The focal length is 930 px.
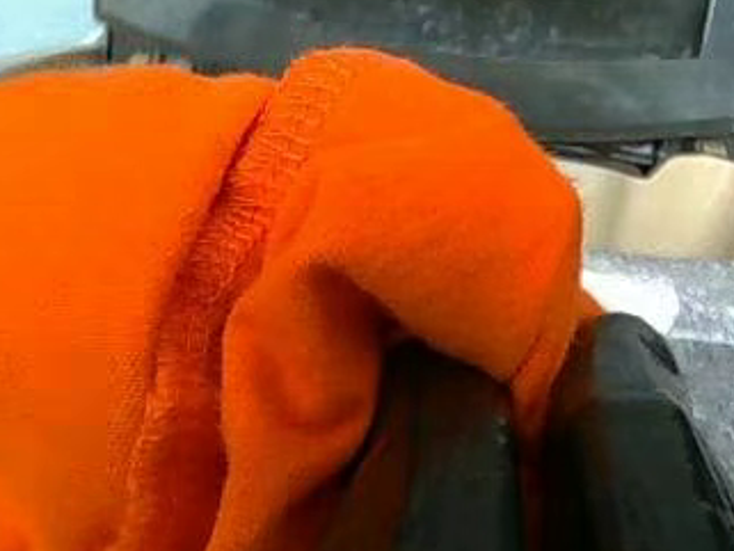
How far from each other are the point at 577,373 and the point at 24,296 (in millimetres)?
48

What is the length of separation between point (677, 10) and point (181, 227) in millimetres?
541

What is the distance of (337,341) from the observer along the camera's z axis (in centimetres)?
7.5

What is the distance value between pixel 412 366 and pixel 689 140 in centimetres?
52.6

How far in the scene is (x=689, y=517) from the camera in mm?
61

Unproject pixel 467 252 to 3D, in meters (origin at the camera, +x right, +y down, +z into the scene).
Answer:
(0.008, -0.002, 0.073)

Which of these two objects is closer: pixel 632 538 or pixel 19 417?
pixel 632 538

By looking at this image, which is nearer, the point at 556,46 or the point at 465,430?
the point at 465,430

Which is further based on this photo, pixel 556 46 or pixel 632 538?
pixel 556 46

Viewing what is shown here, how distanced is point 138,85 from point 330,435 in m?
0.038

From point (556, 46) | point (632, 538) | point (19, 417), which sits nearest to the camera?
point (632, 538)

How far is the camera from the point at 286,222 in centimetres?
7.7

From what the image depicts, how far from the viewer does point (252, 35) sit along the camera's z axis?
1.873 ft

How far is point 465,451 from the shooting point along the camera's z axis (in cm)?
6.8

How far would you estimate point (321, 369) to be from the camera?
7.5 centimetres

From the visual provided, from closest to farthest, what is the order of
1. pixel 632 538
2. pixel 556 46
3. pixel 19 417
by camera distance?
1. pixel 632 538
2. pixel 19 417
3. pixel 556 46

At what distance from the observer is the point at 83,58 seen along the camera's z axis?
582mm

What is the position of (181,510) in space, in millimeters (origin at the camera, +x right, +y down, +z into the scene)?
(-16, 21, 83)

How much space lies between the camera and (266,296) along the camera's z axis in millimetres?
73

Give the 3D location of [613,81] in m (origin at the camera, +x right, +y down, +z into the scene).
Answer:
(0.151, -0.119, 0.561)

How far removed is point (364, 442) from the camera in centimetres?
7.6

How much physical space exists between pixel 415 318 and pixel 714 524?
27mm
